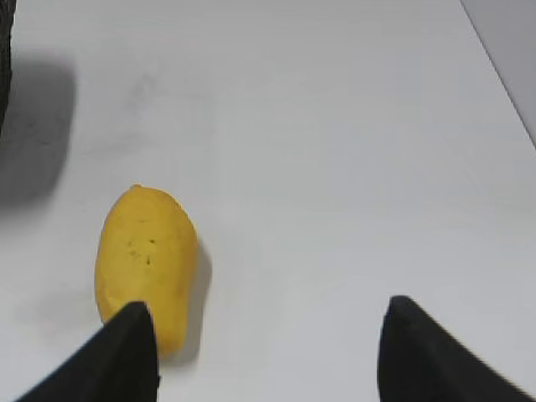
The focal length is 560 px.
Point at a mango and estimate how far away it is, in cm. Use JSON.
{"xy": [146, 257], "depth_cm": 32.7}
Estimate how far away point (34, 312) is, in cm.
36.3
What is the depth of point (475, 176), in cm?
44.2
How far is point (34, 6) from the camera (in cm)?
56.3
